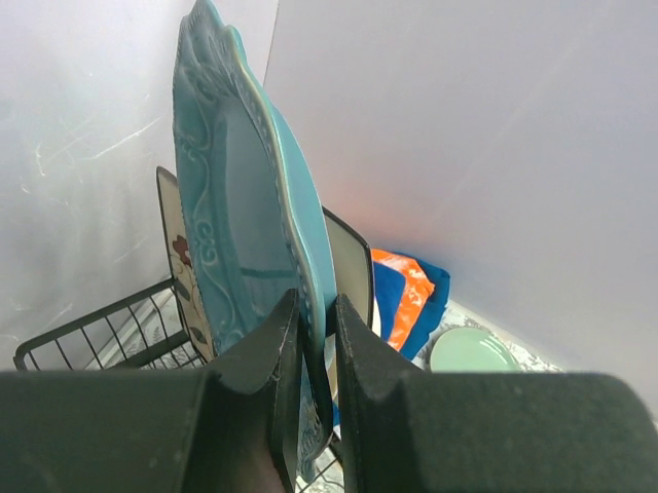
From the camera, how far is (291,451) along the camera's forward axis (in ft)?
0.299

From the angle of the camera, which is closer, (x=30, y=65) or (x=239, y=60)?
(x=239, y=60)

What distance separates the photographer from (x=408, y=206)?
74.6 cm

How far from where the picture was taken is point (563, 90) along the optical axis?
0.518m

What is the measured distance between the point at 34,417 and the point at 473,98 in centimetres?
63.6

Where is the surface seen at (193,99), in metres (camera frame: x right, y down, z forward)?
(-0.053, -0.063, 0.166)

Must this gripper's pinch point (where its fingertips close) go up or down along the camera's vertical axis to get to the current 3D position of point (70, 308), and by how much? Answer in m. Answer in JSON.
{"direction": "down", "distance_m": 0.055}

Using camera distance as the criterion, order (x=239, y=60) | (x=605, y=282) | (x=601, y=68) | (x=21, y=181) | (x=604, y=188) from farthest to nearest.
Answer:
(x=605, y=282) > (x=604, y=188) > (x=601, y=68) > (x=21, y=181) > (x=239, y=60)

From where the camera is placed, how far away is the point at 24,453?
0.098ft

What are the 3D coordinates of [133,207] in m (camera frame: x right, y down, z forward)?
(-0.241, -0.054, 0.514)

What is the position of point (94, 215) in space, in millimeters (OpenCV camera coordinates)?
(-253, -39, 447)

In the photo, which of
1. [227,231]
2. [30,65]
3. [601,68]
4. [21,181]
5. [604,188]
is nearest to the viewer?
[227,231]

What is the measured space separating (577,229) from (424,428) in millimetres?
725

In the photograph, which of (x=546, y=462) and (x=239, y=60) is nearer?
(x=546, y=462)

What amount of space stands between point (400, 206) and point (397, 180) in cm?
5.7

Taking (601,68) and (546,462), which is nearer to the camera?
(546,462)

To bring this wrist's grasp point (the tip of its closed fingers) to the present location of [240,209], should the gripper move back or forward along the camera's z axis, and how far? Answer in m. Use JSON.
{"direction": "forward", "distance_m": 0.030}

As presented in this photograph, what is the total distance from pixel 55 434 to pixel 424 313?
76.7 cm

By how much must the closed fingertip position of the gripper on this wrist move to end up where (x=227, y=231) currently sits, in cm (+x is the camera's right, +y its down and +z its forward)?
(-4.2, -2.7, 4.0)

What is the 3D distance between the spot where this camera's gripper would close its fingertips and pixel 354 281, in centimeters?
15.8

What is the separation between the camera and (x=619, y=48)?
46.5 centimetres

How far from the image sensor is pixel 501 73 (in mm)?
537

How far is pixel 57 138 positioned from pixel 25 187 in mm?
50

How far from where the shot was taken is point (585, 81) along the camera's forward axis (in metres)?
0.501

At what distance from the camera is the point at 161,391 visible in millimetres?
33

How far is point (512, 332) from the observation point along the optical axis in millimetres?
839

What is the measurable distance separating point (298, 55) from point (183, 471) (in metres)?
0.690
